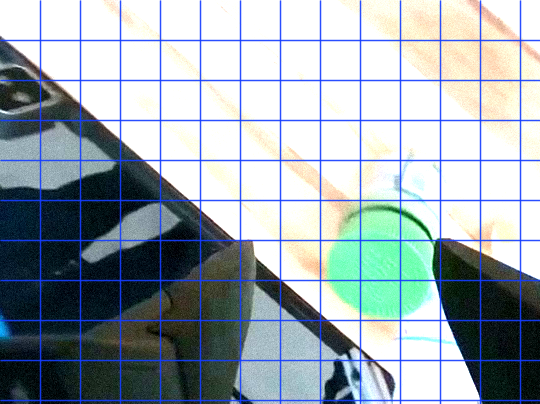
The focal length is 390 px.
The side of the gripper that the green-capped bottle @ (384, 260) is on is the right.
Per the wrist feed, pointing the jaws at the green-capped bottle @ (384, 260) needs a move down.
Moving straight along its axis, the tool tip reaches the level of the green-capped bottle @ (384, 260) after 4.4 cm.
